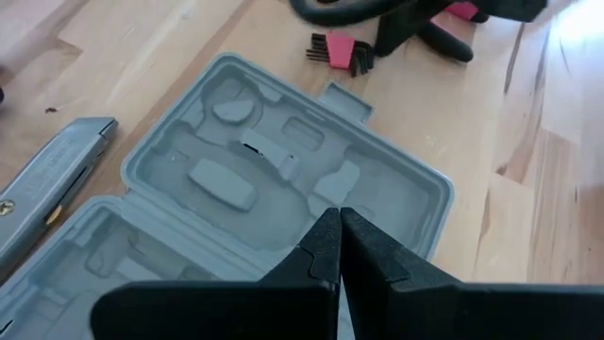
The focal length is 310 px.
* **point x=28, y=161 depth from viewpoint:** 20.5 cm.
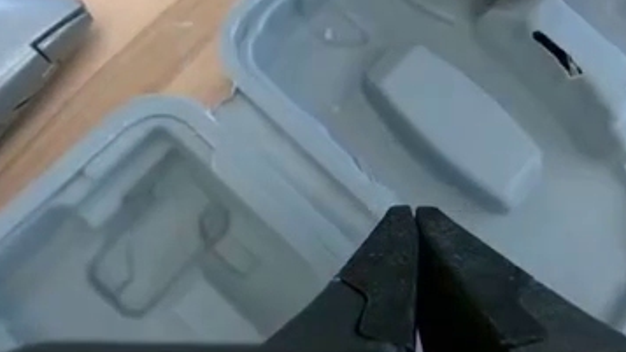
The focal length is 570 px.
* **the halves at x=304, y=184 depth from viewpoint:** 12.8 cm.
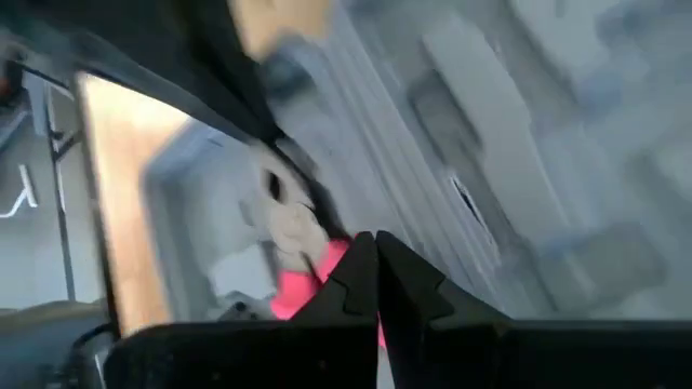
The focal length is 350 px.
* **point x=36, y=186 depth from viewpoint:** 189.8 cm.
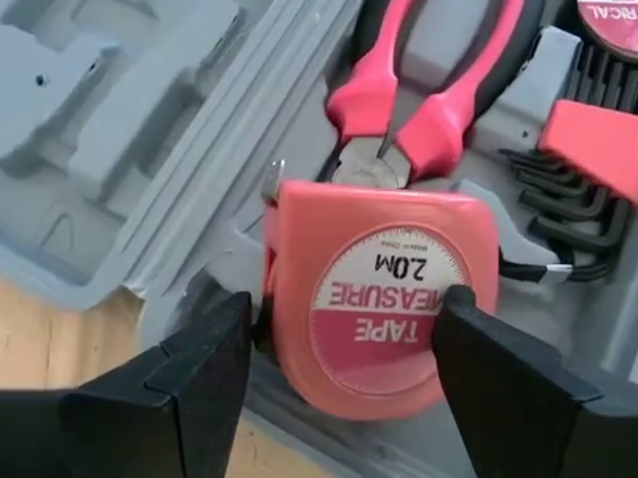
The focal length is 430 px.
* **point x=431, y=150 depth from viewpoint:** 12.8 cm.
